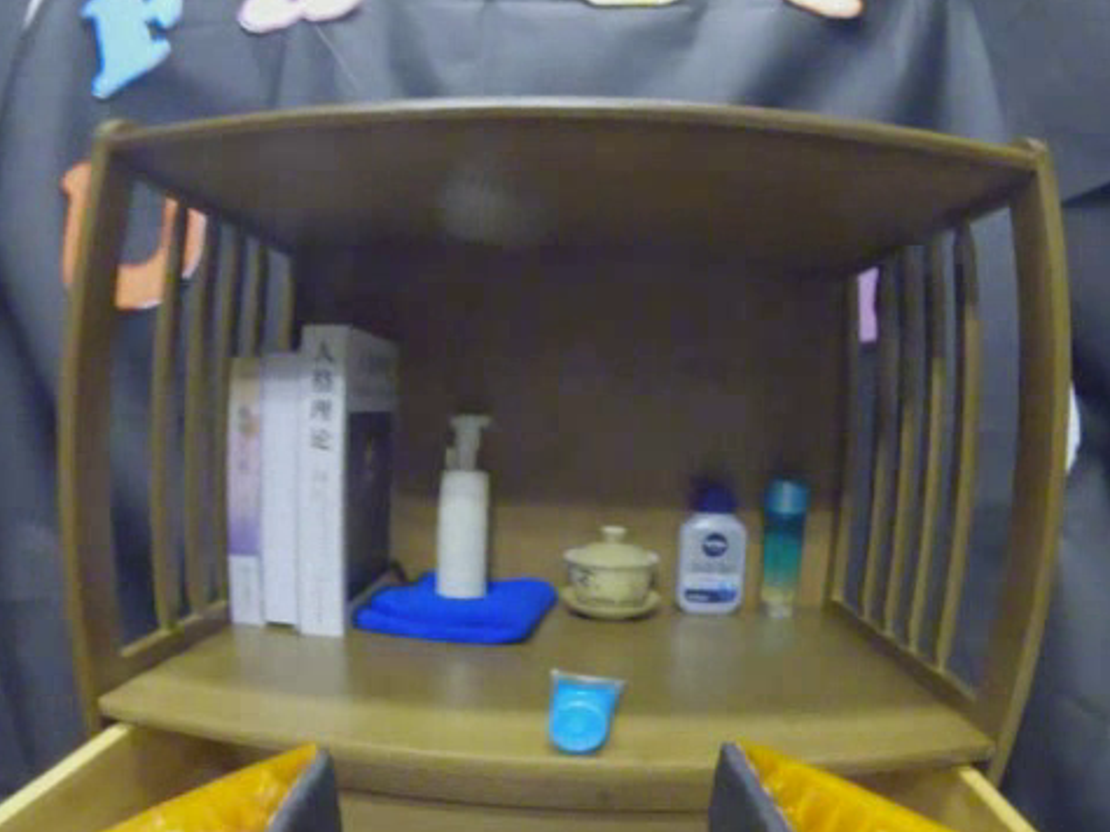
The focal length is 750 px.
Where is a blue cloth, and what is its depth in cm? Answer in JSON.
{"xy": [494, 618], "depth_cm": 57.7}
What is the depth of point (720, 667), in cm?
51.7
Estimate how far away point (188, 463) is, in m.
0.51
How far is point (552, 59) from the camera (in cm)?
102.0
